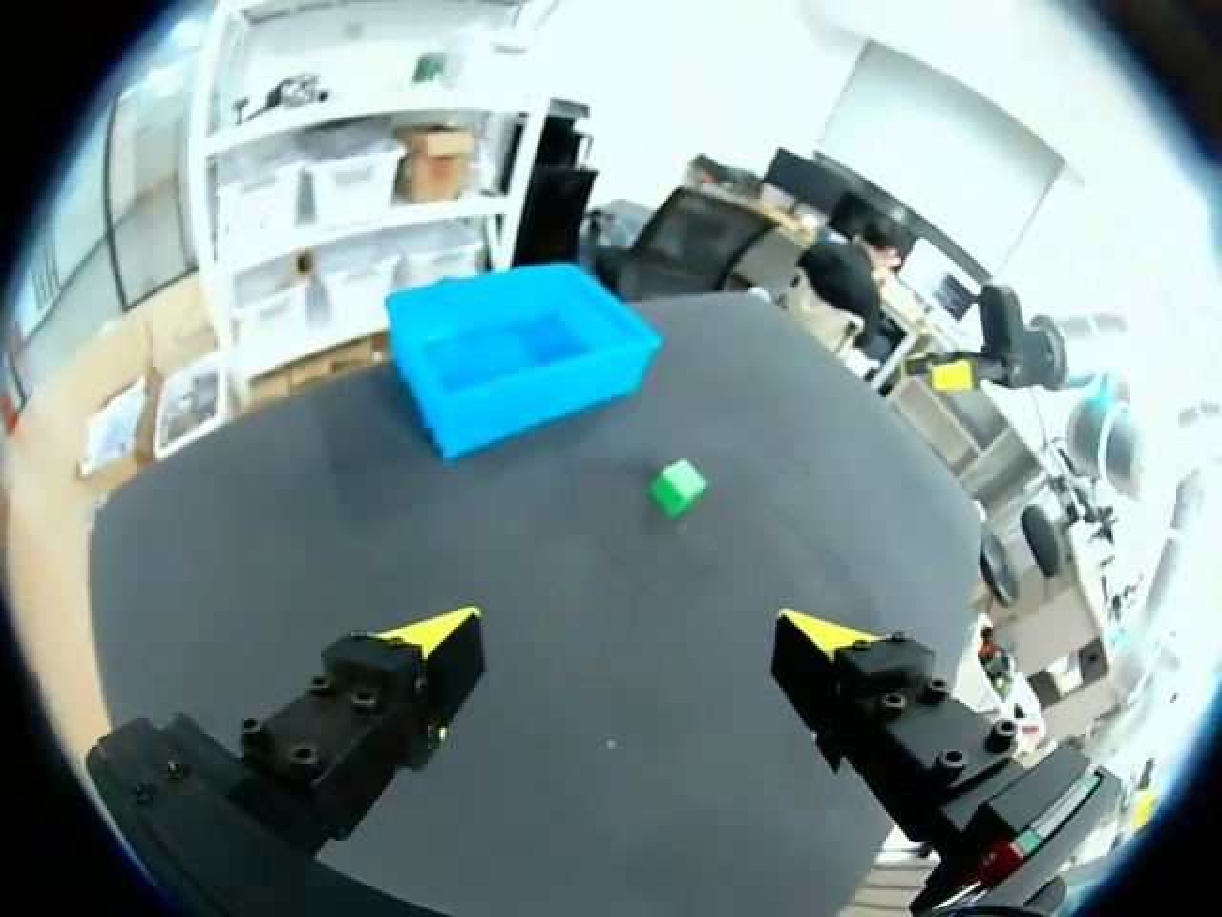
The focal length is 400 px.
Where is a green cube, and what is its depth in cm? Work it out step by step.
Location: (676, 488)
Endpoints: (659, 505), (694, 470)
Size in the image = √((694 - 659)² + (505 - 470)²) = 49 px
True size ≈ 4.3 cm
Depth = focal length × true size / size in the image = 400 × 4.3 / 49 = 35.1 cm
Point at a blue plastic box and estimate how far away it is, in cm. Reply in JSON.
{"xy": [499, 354], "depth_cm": 40.2}
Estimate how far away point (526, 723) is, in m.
0.206
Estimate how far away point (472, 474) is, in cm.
30.7
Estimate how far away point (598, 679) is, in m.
0.240
